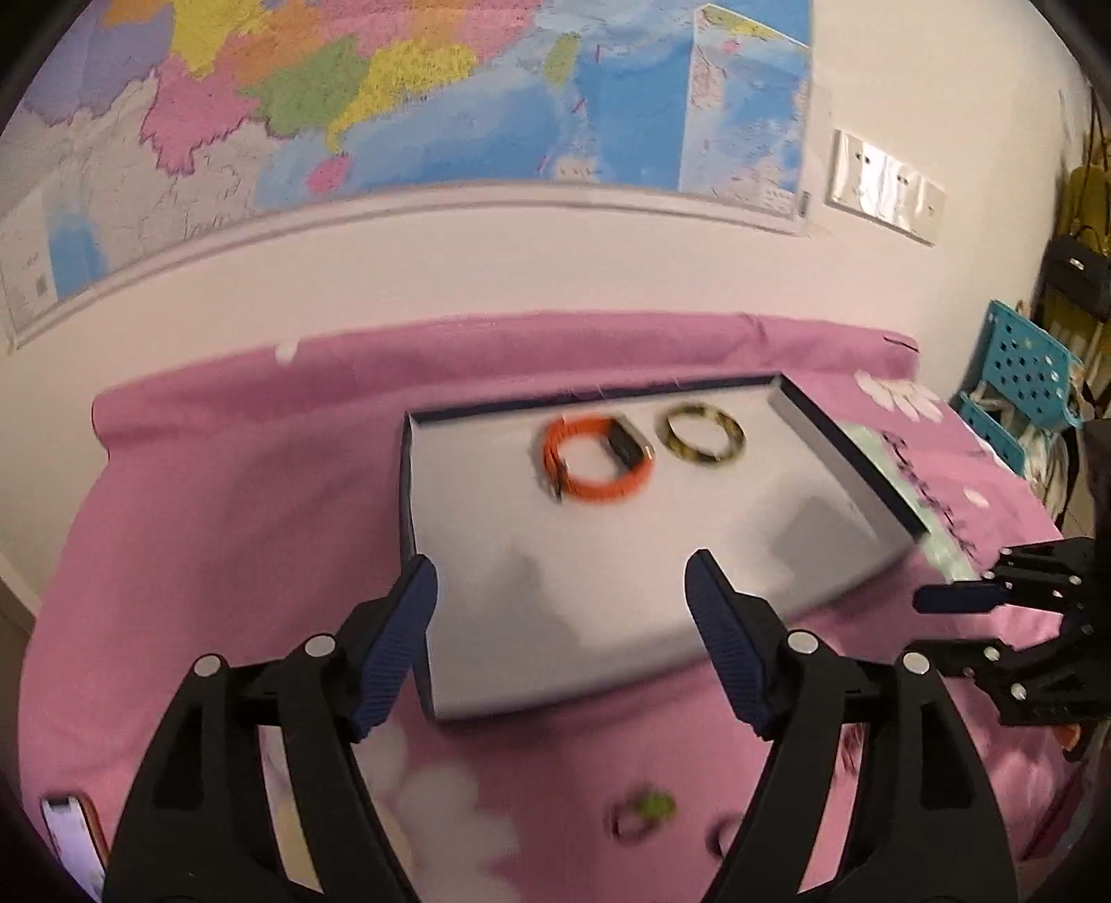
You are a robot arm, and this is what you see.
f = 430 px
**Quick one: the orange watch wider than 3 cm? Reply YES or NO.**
YES

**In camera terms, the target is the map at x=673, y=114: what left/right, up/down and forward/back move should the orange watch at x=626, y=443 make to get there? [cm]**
4.9 right, 26.3 up and 0.6 back

